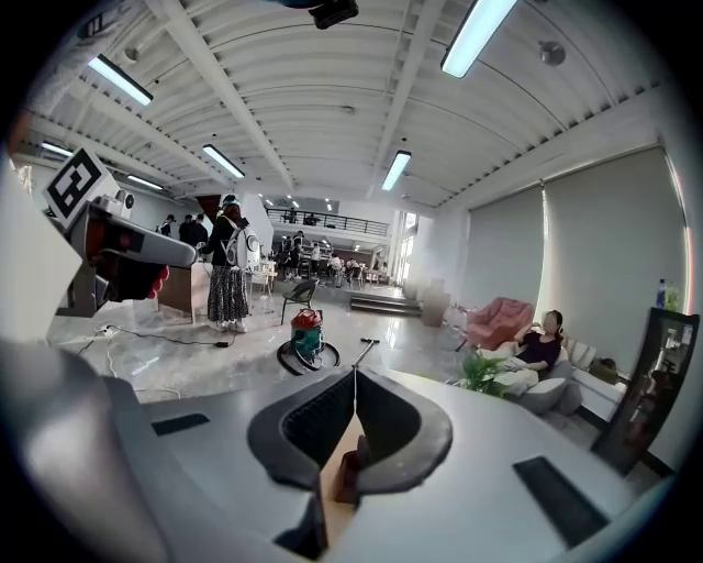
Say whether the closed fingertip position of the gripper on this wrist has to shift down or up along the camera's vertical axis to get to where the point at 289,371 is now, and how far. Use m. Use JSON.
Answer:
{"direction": "down", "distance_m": 0.693}

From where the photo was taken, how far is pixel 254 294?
347.6 cm

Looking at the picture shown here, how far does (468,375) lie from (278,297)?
383.2 centimetres

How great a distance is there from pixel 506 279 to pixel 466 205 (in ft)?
5.645

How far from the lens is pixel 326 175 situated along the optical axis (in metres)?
3.236

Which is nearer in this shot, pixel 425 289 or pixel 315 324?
pixel 315 324

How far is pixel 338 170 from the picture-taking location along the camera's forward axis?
3016 millimetres

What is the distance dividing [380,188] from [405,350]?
345.3 cm

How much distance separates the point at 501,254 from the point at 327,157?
343.1cm

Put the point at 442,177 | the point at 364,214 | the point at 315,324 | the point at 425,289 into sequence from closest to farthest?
the point at 315,324 → the point at 442,177 → the point at 425,289 → the point at 364,214

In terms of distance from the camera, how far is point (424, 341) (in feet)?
7.804

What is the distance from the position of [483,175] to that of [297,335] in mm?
3702

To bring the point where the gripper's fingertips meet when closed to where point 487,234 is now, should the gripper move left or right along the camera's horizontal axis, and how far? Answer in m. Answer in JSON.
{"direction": "right", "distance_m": 2.428}

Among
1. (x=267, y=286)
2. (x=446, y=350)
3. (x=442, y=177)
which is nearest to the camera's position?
(x=446, y=350)

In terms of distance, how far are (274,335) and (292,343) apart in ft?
2.290

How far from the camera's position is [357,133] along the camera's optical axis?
1.915 meters

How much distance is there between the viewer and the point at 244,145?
216.6 cm

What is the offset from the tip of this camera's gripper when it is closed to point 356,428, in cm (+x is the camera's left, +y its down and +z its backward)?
(-1.4, 39.7, -31.6)

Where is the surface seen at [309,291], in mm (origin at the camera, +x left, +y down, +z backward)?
(661, 122, -2403)

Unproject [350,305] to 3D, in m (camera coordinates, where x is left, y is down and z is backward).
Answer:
(0.073, 0.498, -3.833)

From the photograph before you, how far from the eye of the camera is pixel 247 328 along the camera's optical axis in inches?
73.55

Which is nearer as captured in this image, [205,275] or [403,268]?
[205,275]

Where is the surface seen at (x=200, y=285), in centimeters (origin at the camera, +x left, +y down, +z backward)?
(195.1, 2.1, -167.2)

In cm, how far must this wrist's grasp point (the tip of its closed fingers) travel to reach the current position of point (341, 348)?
189.9

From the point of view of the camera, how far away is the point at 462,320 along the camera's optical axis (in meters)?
2.492

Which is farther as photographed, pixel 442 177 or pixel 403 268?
pixel 403 268

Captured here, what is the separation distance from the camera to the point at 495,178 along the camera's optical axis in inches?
76.06
